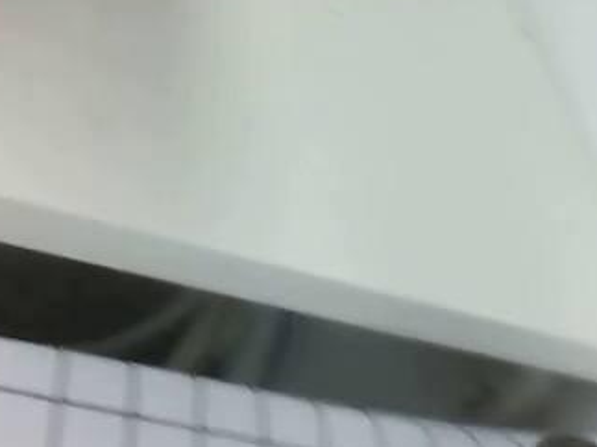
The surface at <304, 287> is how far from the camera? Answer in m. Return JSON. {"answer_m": 0.692}
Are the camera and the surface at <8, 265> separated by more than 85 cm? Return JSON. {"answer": false}
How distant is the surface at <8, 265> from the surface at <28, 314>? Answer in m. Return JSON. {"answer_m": 0.039}
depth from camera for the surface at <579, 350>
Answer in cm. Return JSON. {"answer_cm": 76.3}
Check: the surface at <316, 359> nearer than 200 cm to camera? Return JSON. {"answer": true}
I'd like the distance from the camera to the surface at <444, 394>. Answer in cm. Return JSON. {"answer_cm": 77.8}
